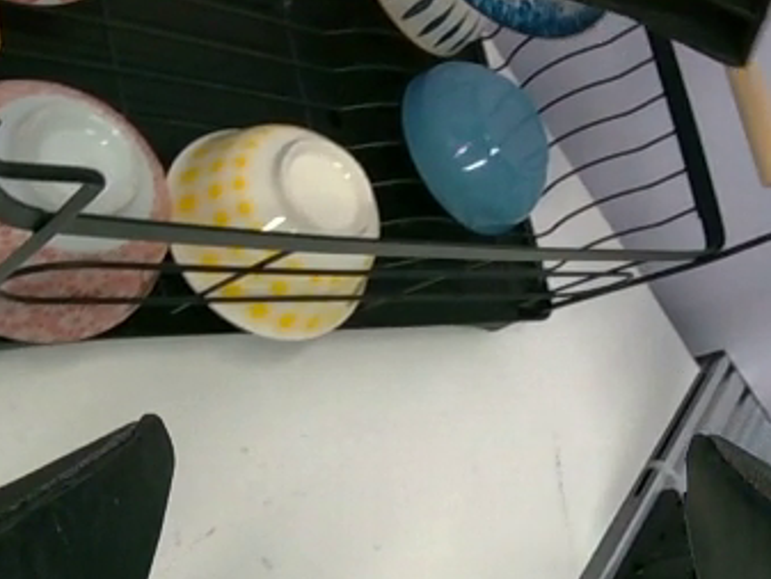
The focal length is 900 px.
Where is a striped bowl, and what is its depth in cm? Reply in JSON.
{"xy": [426, 10], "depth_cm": 57.1}
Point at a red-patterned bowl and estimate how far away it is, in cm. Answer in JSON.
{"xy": [56, 124], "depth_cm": 35.4}
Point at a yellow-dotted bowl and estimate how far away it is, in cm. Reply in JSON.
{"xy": [264, 177], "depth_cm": 42.7}
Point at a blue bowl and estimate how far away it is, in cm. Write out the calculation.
Position in the image: (477, 140)
Opposite edges: (439, 65), (518, 223)
Span in pixels = sqrt((518 - 439)^2 + (223 - 65)^2) = 177 px
True span: about 11.1 cm
Depth = focal length * true span / span in pixels = 900 * 11.1 / 177 = 56.4 cm
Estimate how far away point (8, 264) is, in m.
0.295
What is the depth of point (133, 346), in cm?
47.0
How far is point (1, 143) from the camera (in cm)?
34.3
